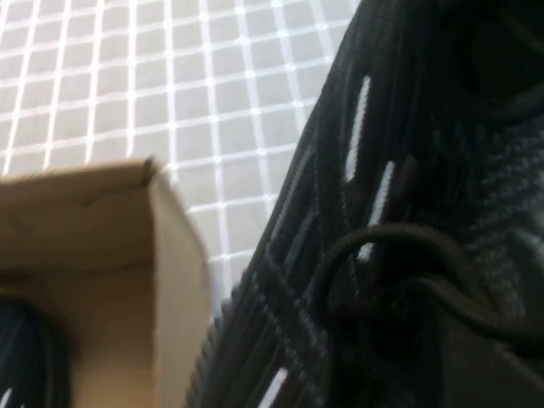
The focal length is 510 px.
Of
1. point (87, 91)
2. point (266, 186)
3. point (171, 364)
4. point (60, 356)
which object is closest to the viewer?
point (171, 364)

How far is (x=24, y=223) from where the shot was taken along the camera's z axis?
320 mm

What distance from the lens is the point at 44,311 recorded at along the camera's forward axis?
0.383 metres

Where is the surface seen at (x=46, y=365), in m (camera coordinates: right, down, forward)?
(-0.145, 0.098, 0.338)

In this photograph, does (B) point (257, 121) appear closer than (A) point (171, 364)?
No

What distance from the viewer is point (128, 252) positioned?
1.211ft

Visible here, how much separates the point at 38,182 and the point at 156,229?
7.3 centimetres

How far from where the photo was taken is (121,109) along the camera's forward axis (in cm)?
48.2

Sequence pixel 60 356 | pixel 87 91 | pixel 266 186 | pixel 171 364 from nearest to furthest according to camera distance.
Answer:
1. pixel 171 364
2. pixel 60 356
3. pixel 266 186
4. pixel 87 91

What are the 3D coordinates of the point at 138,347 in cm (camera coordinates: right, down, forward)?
(-9.1, 9.2, 36.1)

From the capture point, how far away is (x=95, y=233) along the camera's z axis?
0.341m

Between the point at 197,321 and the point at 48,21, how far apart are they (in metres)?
0.420

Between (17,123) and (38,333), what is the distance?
0.772 ft

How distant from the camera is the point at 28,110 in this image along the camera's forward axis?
1.631ft

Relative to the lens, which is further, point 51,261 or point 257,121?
point 257,121

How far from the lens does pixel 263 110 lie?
0.458 metres

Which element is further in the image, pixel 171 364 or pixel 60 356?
pixel 60 356

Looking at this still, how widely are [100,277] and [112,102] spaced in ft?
0.599

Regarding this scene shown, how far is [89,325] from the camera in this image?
0.374 metres

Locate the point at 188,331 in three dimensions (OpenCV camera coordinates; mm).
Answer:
(-45, 64, 287)

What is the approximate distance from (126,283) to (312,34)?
291 mm

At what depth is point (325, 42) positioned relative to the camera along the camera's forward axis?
0.490 meters

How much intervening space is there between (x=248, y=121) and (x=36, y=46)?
0.856ft
